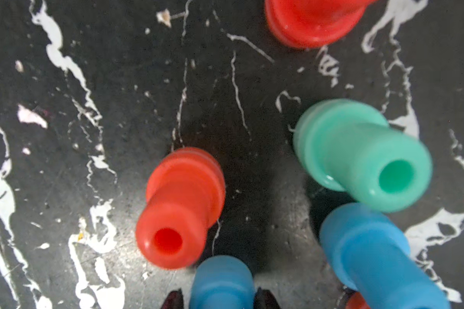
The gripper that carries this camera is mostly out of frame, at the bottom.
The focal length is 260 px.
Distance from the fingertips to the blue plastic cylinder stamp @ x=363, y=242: 0.053 m.
